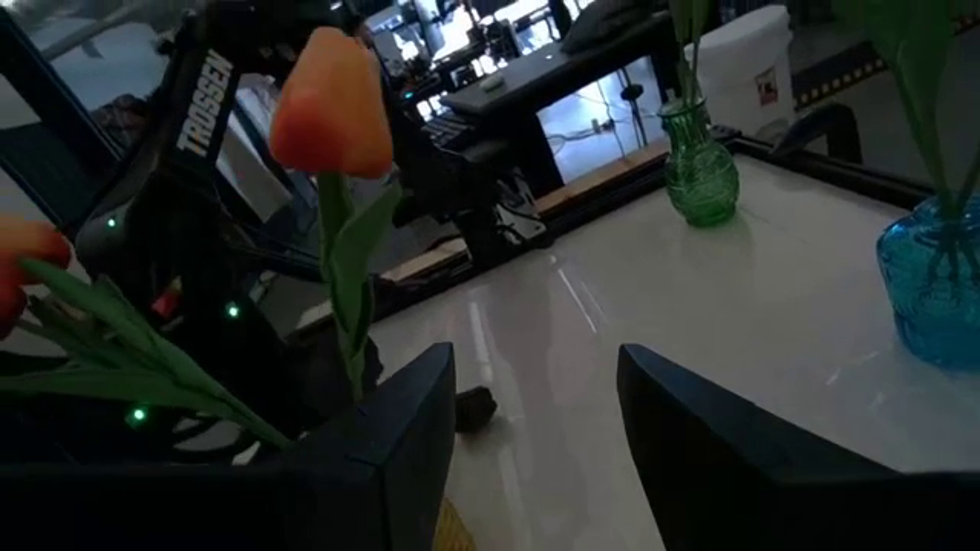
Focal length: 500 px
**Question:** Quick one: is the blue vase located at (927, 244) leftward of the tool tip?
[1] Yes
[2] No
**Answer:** 2

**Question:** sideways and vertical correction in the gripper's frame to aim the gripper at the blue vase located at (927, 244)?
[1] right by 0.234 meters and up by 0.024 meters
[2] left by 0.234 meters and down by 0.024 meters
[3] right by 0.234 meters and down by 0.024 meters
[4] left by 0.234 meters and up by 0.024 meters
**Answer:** 3

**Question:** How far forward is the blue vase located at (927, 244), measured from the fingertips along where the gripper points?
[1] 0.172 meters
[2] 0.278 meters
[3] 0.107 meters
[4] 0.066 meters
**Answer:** 1

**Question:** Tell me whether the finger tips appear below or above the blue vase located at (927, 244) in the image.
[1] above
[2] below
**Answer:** 2

